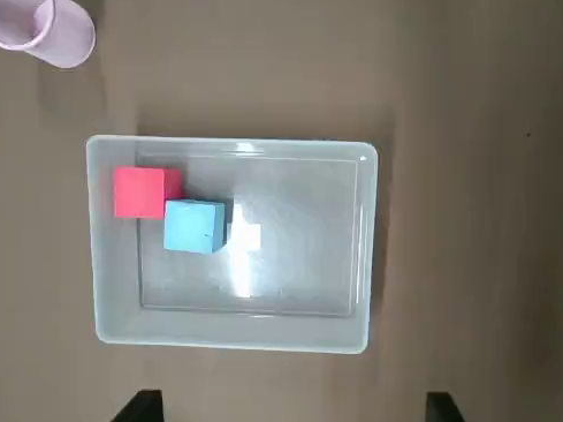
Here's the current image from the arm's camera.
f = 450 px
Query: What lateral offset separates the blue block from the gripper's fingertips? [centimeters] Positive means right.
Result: -15.1
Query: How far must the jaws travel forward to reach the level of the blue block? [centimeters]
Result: 39.3
